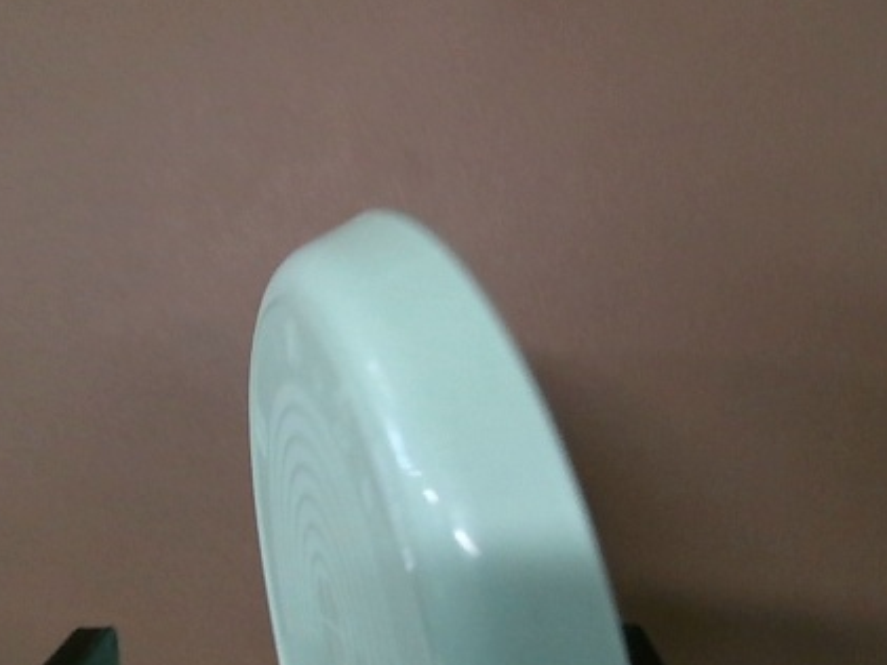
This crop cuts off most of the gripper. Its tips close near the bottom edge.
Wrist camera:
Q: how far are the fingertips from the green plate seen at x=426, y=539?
6.6 cm away.
